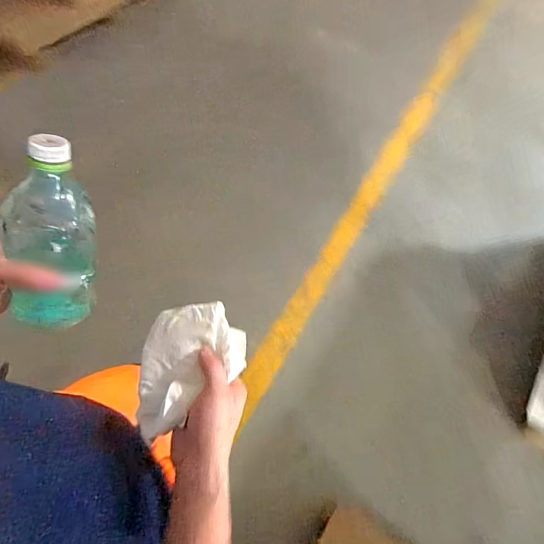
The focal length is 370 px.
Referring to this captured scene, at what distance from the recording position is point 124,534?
0.342m

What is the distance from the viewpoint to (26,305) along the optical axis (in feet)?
1.215

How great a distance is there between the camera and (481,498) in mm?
1384

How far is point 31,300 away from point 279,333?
115.8 cm

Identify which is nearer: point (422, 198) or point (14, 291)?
point (14, 291)

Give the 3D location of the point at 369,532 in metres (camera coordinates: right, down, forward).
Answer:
(0.321, 0.861, 1.271)

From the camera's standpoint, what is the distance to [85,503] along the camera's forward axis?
0.337m

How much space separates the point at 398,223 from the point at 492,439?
1175mm

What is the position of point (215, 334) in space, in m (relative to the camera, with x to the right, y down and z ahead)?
(-0.063, 0.068, 0.407)

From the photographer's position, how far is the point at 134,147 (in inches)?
45.15

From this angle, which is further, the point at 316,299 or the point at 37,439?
the point at 316,299

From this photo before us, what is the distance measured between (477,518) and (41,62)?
2541mm

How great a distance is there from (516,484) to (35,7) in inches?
106.15

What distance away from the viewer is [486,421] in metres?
1.447

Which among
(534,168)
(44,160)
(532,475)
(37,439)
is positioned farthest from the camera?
(534,168)

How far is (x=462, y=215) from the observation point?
6.715ft

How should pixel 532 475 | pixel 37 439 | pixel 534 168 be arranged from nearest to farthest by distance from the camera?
1. pixel 37 439
2. pixel 532 475
3. pixel 534 168

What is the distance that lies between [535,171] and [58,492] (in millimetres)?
2306

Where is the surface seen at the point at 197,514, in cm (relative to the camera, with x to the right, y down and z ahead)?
(-6.5, 21.1, 33.1)

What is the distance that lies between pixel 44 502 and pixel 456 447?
150.0cm

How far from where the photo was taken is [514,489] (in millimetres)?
1353

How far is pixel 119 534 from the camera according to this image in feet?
1.115

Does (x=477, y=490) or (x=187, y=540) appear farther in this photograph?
(x=477, y=490)
